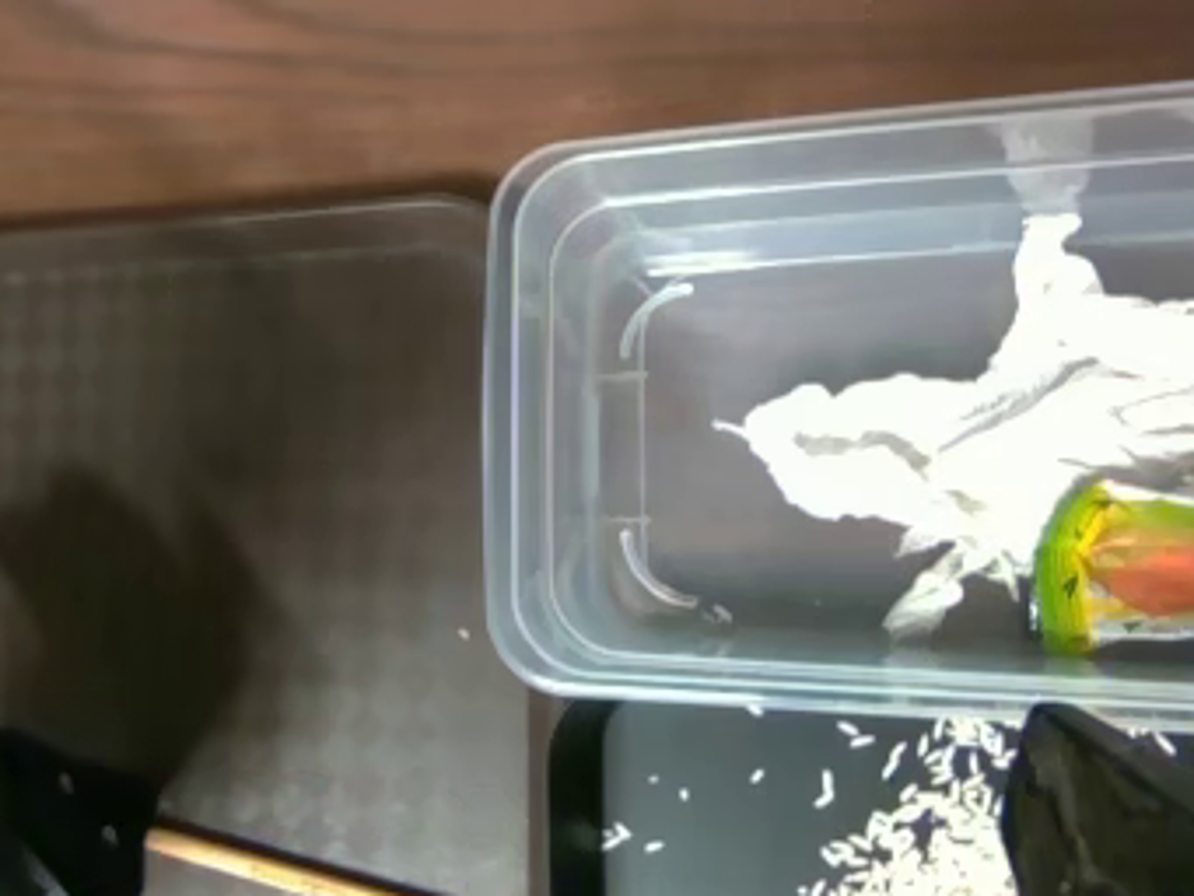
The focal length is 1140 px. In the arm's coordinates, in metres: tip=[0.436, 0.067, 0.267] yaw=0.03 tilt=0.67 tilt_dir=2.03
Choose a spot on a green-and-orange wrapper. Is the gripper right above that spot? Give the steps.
Green-and-orange wrapper: at (1167, 565)
Going straight down, the gripper lands at: (674, 661)
Error right in the image ≈ 0.117 m
Error up in the image ≈ 0.023 m
Image right, in the arm's axes = (cos(yaw), sin(yaw)) = (cos(0.03), sin(0.03)) = (1.000, 0.030)
Image up, in the arm's axes = (-sin(yaw), cos(yaw)) = (-0.030, 1.000)
Move = error right × image right + error up × image up = 0.117 × (1.000, 0.030) + 0.023 × (-0.030, 1.000) = (0.116, 0.027) m
New position = tip + move = (0.436, 0.067) + (0.116, 0.027) = (0.552, 0.094) m
Length of the move = √(0.116² + 0.027²) = 0.119 m
Lined up (within 0.02 m)? 0.119 ≥ 0.02, so no
